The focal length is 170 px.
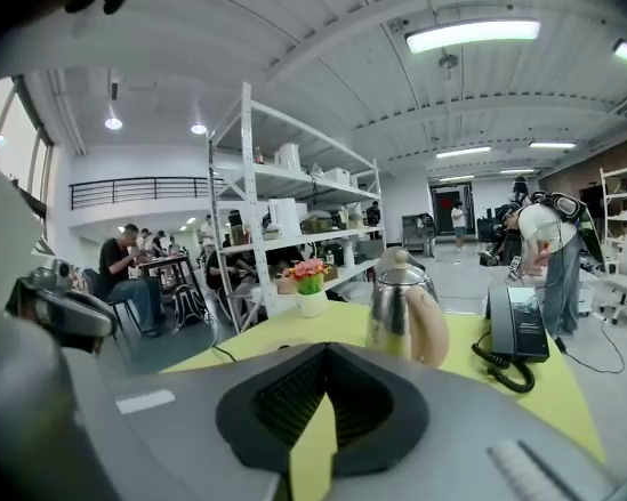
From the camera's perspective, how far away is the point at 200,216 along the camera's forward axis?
579.0 cm

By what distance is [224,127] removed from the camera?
1047 mm

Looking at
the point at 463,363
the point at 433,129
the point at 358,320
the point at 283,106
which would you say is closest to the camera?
the point at 463,363

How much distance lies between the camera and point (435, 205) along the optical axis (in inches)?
182.82

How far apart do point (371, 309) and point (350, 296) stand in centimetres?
174.8

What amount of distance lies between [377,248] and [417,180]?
3882mm

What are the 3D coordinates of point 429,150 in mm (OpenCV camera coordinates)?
(2900, -2618, 3522)

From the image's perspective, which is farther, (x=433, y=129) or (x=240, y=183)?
(x=433, y=129)

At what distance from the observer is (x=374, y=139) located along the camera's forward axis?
10.463 feet

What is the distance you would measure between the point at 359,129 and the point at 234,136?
8.635 ft

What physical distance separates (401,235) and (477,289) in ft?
11.621

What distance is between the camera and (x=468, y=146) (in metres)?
2.982

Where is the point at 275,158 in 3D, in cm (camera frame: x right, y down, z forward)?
(-30.1, -72.3, 127.2)

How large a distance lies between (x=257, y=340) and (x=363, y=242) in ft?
6.362

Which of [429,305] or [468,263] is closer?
[429,305]

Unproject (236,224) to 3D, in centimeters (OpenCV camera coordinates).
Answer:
(-54.0, -18.7, 118.1)

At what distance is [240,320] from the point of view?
1346 mm

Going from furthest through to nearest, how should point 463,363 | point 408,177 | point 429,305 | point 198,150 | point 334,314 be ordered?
point 198,150
point 408,177
point 334,314
point 463,363
point 429,305

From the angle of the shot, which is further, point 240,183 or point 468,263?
point 468,263

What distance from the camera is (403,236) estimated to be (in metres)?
5.146

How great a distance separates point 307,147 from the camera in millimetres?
1542

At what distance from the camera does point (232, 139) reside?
3.877 feet

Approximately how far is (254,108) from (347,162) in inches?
54.18
